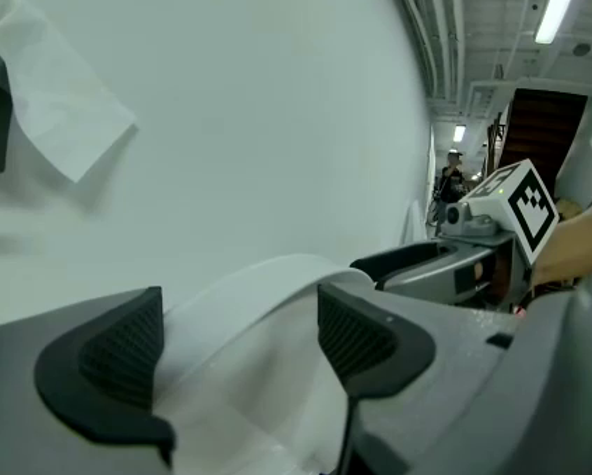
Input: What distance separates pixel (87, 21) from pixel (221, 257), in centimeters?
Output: 38.8 centimeters
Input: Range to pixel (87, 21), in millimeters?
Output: 77 millimeters
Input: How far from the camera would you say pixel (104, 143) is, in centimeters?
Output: 14.3 centimeters
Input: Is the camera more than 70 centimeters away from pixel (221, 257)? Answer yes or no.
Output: no
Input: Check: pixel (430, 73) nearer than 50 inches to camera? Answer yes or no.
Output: no
